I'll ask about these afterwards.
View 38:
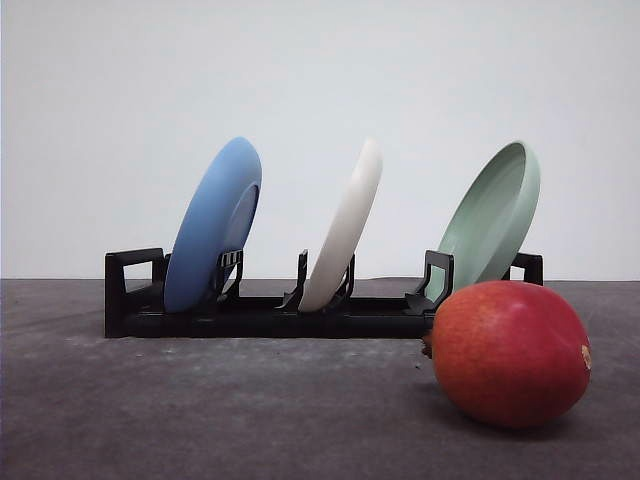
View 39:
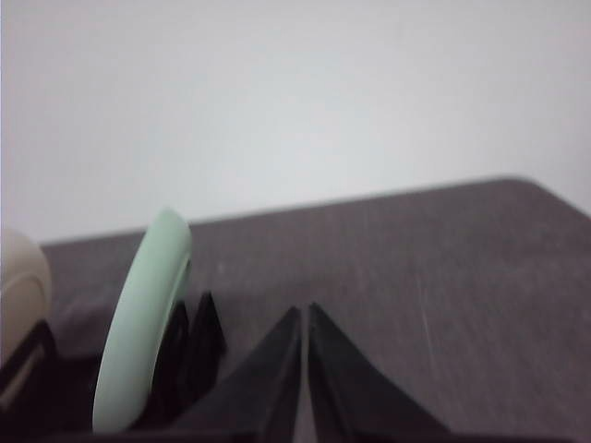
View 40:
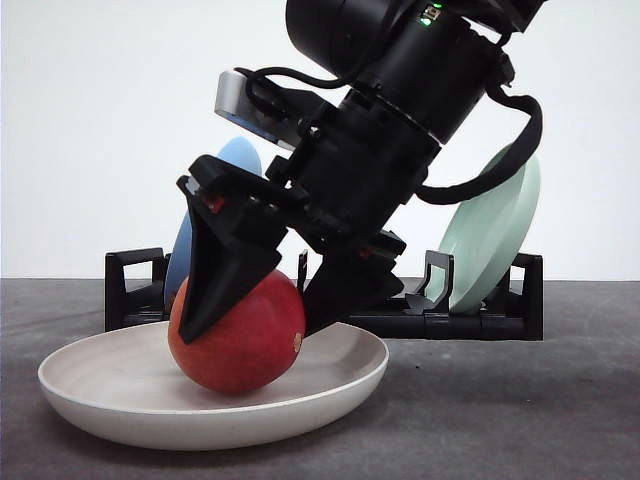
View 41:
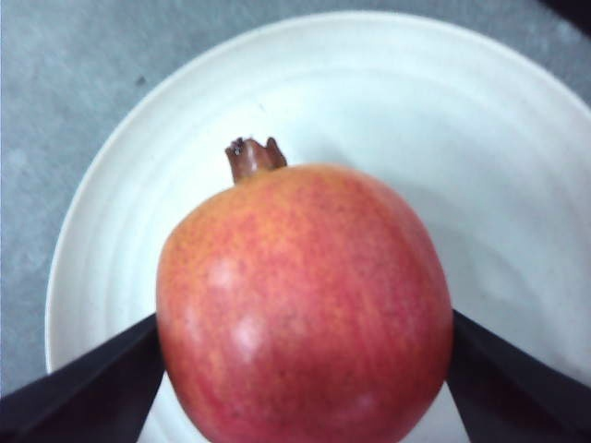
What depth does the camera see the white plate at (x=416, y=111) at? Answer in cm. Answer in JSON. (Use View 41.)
{"result_cm": 16.3}
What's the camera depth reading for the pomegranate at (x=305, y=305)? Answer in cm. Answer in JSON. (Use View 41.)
{"result_cm": 7.9}
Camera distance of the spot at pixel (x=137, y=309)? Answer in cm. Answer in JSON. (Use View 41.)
{"result_cm": 17.0}
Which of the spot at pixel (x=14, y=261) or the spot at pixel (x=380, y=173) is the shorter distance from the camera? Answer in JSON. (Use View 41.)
{"result": "spot at pixel (x=380, y=173)"}
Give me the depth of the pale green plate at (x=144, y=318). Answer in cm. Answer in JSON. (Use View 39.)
{"result_cm": 28.8}
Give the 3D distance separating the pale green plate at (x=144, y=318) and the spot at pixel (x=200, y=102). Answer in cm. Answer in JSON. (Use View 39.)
{"result_cm": 49.6}
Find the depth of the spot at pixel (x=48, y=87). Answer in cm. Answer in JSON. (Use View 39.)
{"result_cm": 68.6}
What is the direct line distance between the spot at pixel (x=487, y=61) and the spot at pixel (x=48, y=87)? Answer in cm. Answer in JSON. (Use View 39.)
{"result_cm": 71.8}
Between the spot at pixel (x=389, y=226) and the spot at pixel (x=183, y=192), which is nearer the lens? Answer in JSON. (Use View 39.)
{"result": "spot at pixel (x=389, y=226)"}
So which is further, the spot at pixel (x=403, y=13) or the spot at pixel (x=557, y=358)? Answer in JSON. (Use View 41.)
{"result": "spot at pixel (x=403, y=13)"}
